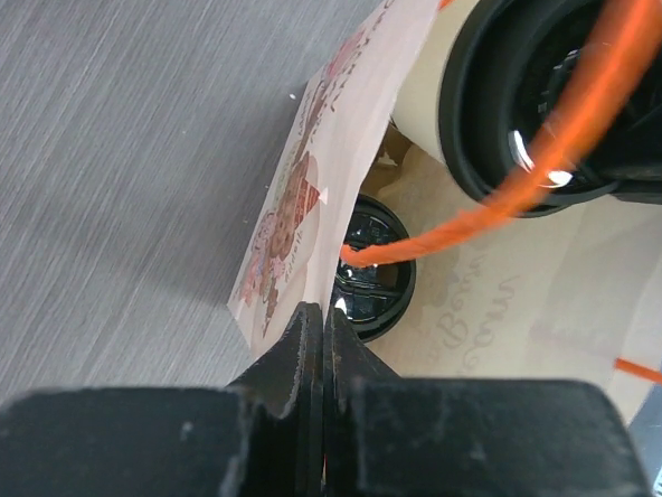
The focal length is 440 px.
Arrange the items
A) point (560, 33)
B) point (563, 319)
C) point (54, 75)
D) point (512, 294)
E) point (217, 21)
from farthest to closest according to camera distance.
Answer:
point (217, 21) → point (54, 75) → point (512, 294) → point (563, 319) → point (560, 33)

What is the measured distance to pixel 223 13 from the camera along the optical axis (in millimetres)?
355

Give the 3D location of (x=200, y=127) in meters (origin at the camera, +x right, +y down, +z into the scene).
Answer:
(-0.105, -0.098, 0.355)

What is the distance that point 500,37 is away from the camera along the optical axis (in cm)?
13.4

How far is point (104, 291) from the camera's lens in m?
0.339

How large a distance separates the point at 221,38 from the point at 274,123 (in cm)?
7.7

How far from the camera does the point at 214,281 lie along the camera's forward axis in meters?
0.367

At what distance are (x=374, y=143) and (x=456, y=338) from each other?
156 mm

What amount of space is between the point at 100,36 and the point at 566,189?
0.336 metres

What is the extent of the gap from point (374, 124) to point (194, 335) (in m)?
0.286

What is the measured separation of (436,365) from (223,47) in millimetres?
293

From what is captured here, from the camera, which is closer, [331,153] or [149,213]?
[331,153]

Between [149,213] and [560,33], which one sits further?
[149,213]

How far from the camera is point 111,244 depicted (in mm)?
338

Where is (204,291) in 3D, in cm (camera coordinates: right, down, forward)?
(-10.6, 3.6, 36.5)

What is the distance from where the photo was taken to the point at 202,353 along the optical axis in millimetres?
368

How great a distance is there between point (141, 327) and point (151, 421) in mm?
350

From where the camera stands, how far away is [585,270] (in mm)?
201

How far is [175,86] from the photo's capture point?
34.6 centimetres

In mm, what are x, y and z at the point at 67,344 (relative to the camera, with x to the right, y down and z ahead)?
(-202, 73, 332)

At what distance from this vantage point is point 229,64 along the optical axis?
359 millimetres

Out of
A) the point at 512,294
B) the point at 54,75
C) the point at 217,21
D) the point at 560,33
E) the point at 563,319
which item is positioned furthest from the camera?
the point at 217,21

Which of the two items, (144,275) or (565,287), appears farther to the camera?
(144,275)
